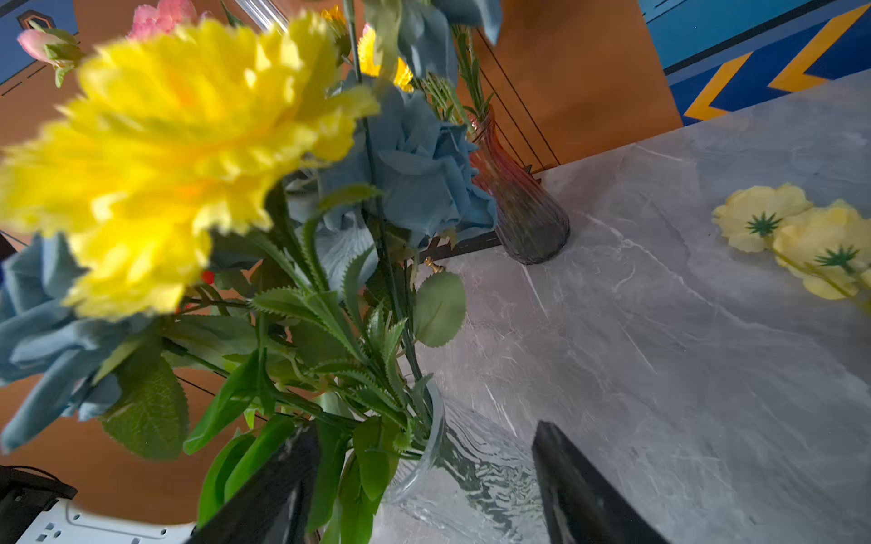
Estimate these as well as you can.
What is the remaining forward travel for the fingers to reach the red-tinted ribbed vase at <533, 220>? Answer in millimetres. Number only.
369
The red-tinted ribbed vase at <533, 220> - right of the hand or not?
yep
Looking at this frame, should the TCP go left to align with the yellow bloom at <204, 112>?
yep
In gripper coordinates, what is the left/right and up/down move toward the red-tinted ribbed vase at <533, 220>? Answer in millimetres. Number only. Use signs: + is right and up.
(155, -57)
